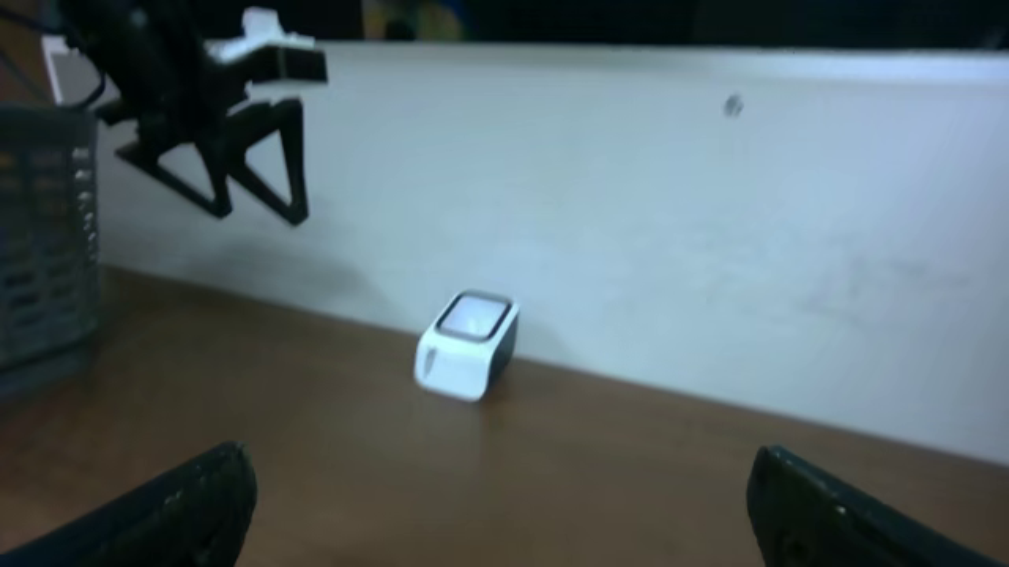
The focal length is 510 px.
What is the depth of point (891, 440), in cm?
56.0
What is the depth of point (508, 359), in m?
0.657
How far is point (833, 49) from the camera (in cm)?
52.5
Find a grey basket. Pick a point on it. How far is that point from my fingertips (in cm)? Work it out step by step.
Where the fingertips would meet: pixel (498, 469), depth: about 9.5 cm
Grey basket: pixel (48, 134), depth: about 48.5 cm
Ahead = object depth - fingertip depth = 48.5 - 9.5 = 39.0 cm
Right of the fingertips: about -43.2 cm
Down from the fingertips: about -17.6 cm
Total distance = sqrt(ahead^2 + right^2 + down^2) = sqrt(39.0^2 + (-43.2)^2 + (-17.6)^2) = 60.8 cm
